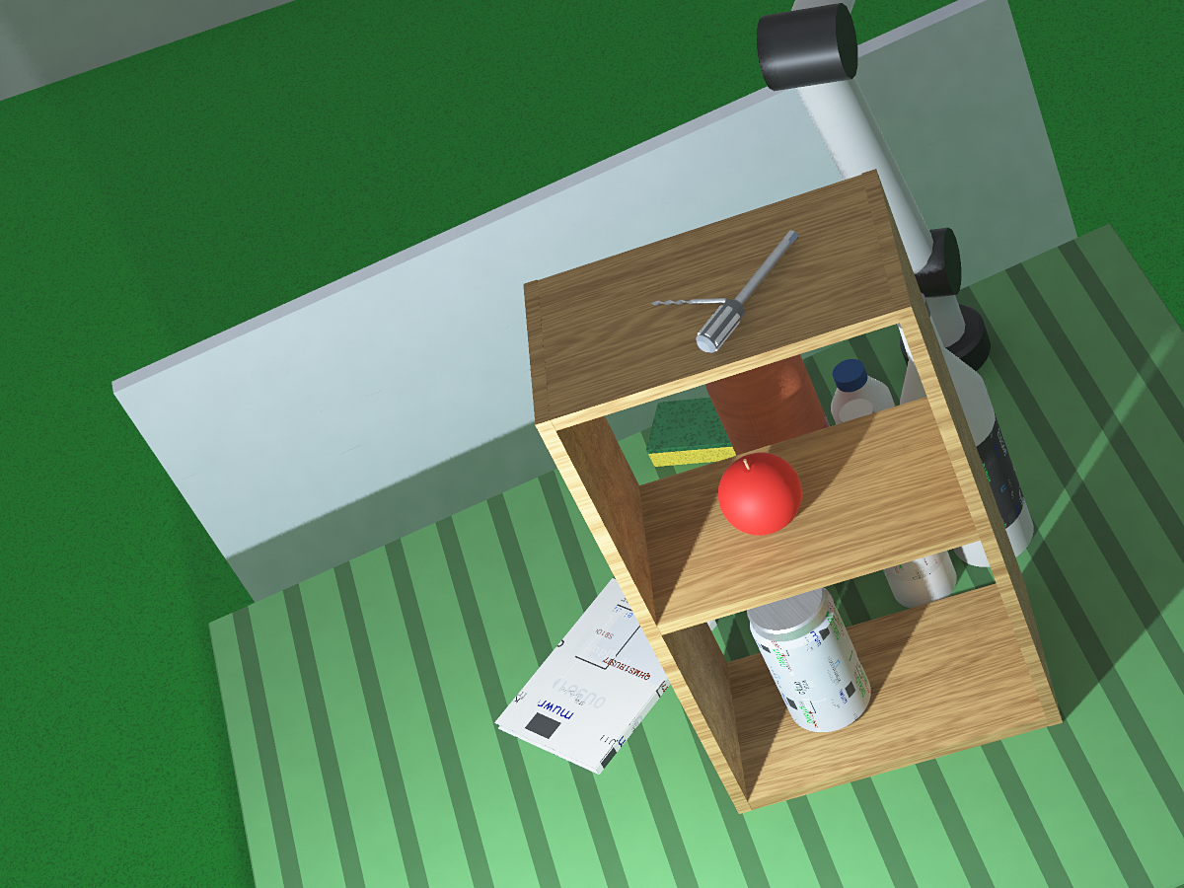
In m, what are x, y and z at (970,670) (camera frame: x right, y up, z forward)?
(0.329, -0.197, 2.253)

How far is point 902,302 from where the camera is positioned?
1868 mm

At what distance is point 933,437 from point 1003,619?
245 millimetres

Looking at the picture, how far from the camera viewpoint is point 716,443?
253.6 centimetres

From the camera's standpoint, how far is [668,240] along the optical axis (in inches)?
79.10

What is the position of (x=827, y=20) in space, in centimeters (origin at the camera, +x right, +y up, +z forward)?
(19.6, 35.3, 215.6)

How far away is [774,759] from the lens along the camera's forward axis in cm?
226.1

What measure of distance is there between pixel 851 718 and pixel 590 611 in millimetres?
322

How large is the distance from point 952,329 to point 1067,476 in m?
0.20

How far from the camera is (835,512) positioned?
2094 mm

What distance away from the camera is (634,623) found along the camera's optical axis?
7.980 feet

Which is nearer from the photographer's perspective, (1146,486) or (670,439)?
(1146,486)

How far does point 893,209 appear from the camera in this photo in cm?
235.1

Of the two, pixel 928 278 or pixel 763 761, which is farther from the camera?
pixel 928 278

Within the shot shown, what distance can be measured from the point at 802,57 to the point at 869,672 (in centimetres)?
54.5

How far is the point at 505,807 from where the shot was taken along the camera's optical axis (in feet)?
7.70

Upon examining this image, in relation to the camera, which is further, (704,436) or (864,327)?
(704,436)

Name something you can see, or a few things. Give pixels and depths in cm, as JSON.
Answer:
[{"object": "jar", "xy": [811, 660], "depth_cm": 218.8}]
